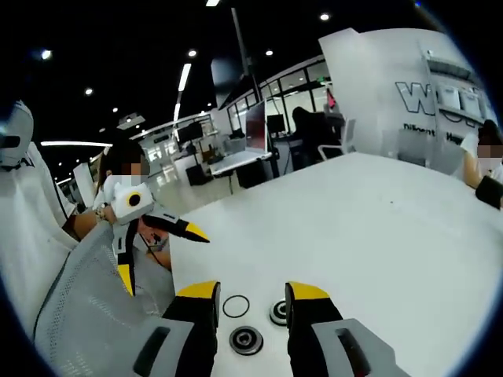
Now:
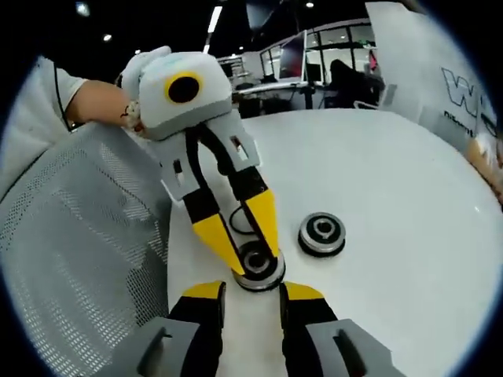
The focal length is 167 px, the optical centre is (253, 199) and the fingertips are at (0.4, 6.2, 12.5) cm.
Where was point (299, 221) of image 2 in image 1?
[269, 306]
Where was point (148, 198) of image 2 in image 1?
[151, 290]
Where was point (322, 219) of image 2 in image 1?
[283, 304]
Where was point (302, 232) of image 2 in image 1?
[272, 314]
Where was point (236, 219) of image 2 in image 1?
[228, 306]
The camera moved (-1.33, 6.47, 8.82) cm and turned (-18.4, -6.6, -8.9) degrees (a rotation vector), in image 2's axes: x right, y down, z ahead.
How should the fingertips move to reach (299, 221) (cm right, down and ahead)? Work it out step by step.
In image 1: (269, 306)
Lens distortion: too large to triangulate
Depth by eye ≈ 16.2 cm
Right of the camera ≈ 4.6 cm
Down from the camera ≈ 2.2 cm
From the fingertips = (right, down, depth) − fingertips = (4.6, 2.2, 16.2) − (0.4, 6.2, 12.5) = (4.2, -4.0, 3.7) cm
Between the fingers? no
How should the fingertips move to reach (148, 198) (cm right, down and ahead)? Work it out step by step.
In image 1: (151, 290)
Lens distortion: too large to triangulate
Depth by eye ≈ 20.3 cm
Right of the camera ≈ -14.8 cm
Down from the camera ≈ -0.2 cm
From the fingertips = (right, down, depth) − fingertips = (-14.8, -0.2, 20.3) − (0.4, 6.2, 12.5) = (-15.2, -6.4, 7.8) cm
Between the fingers? no
